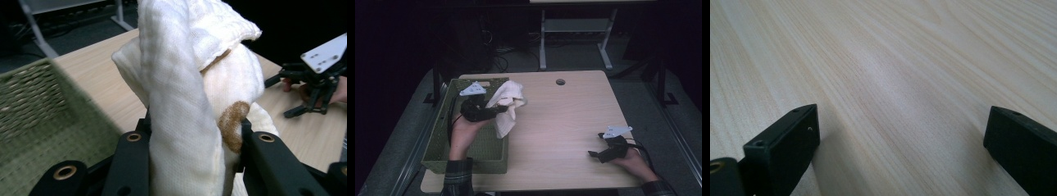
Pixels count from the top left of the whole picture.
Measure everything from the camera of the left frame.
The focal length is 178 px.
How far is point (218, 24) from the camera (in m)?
0.094
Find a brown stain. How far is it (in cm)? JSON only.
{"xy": [231, 125], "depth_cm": 7.7}
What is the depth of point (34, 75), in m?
0.253
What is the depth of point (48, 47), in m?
1.454
